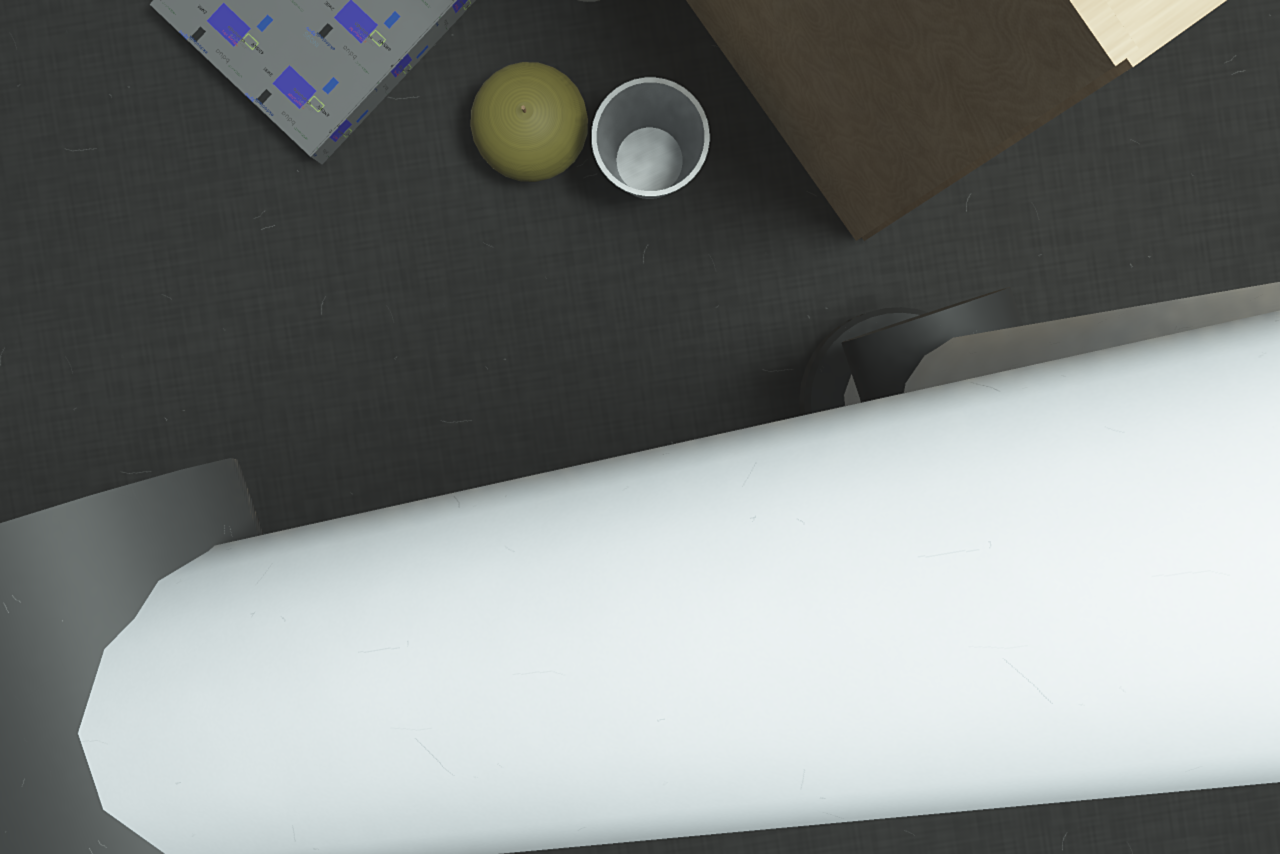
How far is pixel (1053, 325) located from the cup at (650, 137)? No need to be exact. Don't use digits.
forty-five centimetres
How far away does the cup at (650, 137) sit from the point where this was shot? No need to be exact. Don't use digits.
ninety centimetres
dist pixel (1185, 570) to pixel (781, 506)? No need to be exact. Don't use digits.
six centimetres
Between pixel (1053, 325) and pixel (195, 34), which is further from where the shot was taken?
pixel (195, 34)
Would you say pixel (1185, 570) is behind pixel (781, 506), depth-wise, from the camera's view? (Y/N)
N
